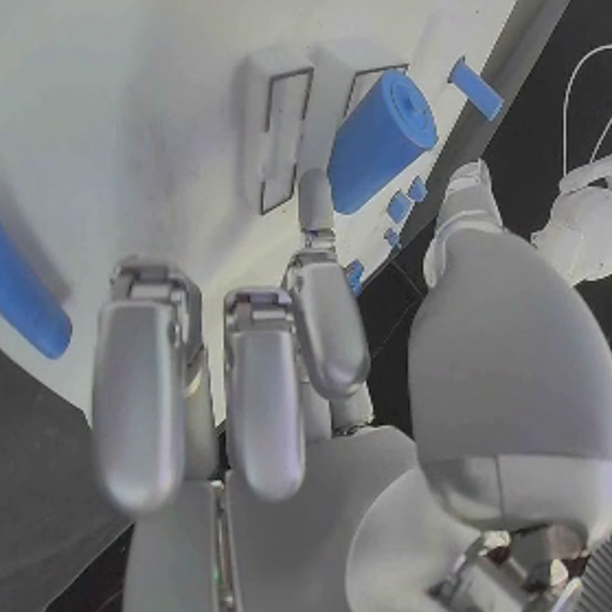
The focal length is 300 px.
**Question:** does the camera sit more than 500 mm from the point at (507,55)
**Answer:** no

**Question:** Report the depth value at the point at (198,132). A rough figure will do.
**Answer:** 92 mm

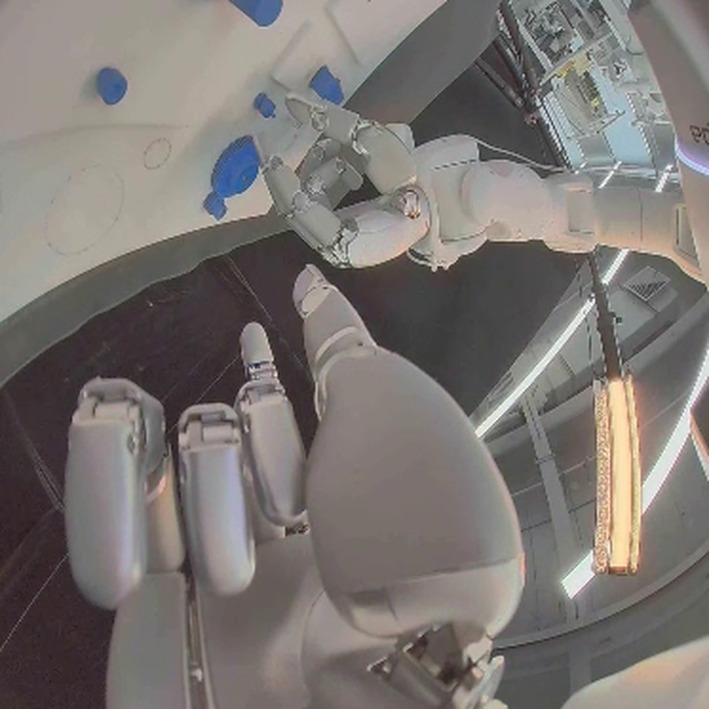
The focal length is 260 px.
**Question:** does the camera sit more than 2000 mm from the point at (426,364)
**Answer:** no

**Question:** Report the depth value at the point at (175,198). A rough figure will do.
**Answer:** 197 mm

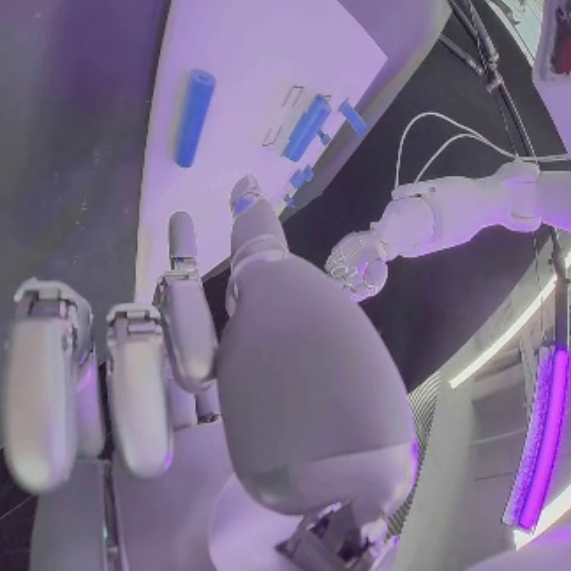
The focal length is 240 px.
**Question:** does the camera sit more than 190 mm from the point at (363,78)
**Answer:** yes

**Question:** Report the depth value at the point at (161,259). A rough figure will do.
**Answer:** 236 mm

